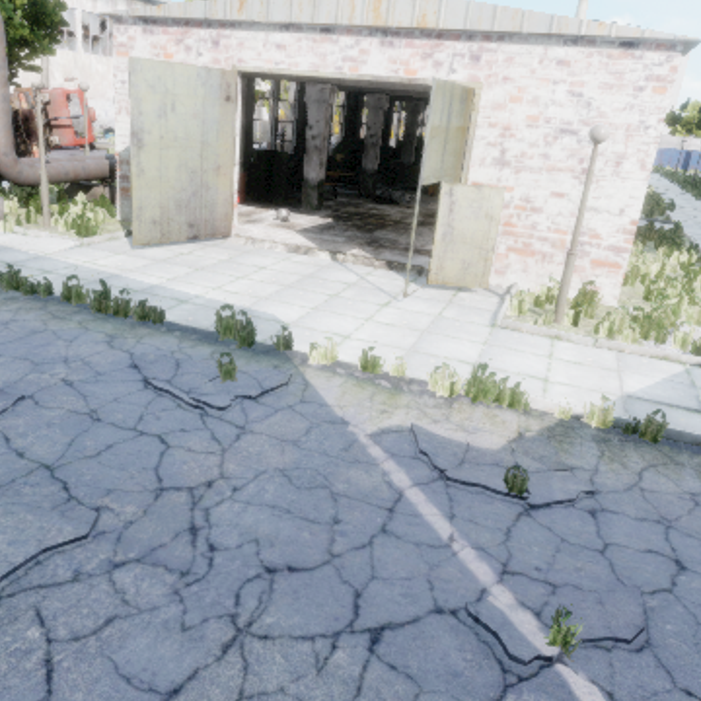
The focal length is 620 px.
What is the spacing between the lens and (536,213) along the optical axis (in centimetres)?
1304

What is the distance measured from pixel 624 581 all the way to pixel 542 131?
9796mm

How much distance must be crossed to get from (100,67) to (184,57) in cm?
3376

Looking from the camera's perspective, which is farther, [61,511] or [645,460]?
[645,460]

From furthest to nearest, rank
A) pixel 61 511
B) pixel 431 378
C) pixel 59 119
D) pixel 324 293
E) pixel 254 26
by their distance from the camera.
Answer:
pixel 59 119, pixel 254 26, pixel 324 293, pixel 431 378, pixel 61 511

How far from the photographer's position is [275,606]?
14.6 feet

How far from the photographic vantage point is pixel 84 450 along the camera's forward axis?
6.01 meters

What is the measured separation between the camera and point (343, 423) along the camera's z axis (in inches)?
280

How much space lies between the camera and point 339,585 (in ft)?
15.5

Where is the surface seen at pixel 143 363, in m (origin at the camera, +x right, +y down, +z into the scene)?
(-2.70, 0.15, 7.96)

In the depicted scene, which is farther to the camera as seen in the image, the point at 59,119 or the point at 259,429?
the point at 59,119

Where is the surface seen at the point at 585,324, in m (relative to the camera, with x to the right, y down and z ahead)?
(4.32, -0.51, 11.73)

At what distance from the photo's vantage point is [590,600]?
4.83 metres

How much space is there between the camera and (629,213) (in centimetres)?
1248

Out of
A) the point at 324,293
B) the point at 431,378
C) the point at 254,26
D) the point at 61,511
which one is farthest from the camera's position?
the point at 254,26

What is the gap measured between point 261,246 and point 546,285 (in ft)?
22.0

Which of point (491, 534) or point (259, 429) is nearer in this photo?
point (491, 534)

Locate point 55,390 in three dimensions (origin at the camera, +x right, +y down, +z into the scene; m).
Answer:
(-3.44, 0.45, 7.11)

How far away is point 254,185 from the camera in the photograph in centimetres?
2096

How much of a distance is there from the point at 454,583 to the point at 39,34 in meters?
17.1

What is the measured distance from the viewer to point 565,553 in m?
5.38

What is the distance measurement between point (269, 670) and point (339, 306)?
7.82m

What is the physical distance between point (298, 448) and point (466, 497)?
5.72ft
